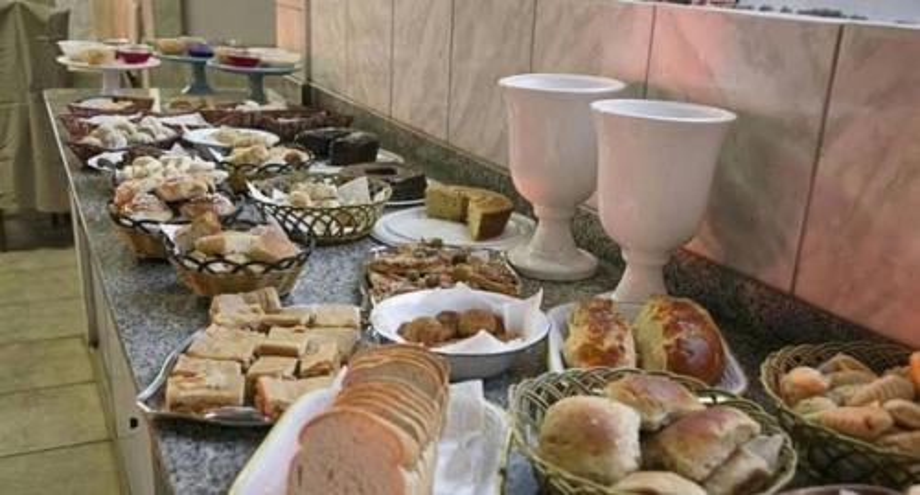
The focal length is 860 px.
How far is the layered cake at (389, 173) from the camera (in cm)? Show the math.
Opposite edges: (342, 174), (425, 174)
Real size ≈ 14.6 cm
Size in pixels = 425 - 342 = 83 px
Distance = focal length * real size / size in pixels = 860 * 14.6 / 83 = 151.3 cm
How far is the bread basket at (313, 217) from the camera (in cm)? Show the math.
Opposite edges: (247, 188), (388, 201)
Real size ≈ 20.9 cm
Size in pixels = sqrt((388 - 247)^2 + (201 - 188)^2) = 142 px
Distance = focal length * real size / size in pixels = 860 * 20.9 / 142 = 126.6 cm
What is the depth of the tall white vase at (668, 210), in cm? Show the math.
Opposite edges: (638, 99), (638, 303)
Real size ≈ 22.3 cm
Size in pixels = 303 - 99 = 204 px
Distance = focal length * real size / size in pixels = 860 * 22.3 / 204 = 94.0 cm
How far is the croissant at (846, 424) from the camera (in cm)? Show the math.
Opposite edges: (809, 419), (893, 419)
Real size ≈ 6.3 cm
Size in pixels = 893 - 809 = 84 px
Distance = focal length * real size / size in pixels = 860 * 6.3 / 84 = 64.5 cm
